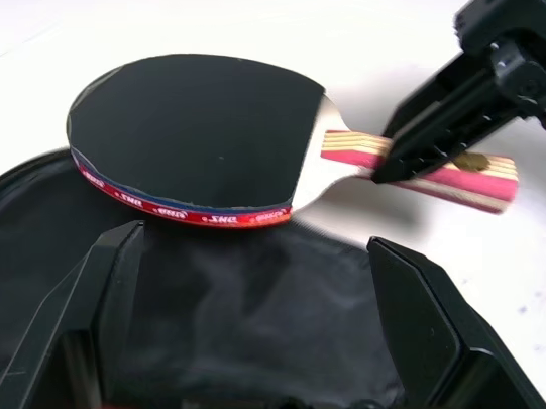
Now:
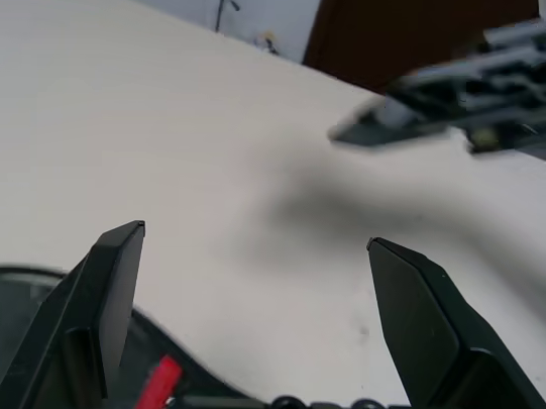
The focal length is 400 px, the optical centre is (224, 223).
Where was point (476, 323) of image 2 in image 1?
on the gripper
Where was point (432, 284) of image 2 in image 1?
on the gripper
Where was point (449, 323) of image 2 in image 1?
on the gripper
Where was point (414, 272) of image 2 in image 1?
on the gripper
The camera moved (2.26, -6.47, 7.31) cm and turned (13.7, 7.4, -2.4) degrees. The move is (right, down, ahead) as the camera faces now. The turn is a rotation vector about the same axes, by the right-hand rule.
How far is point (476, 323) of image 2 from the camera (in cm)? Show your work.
Same point in image 1: it moves with the camera, so can't triangulate
Estimated depth ≈ 8.2 cm
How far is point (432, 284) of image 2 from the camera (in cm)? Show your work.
Same point in image 1: it moves with the camera, so can't triangulate
Estimated depth ≈ 9.4 cm
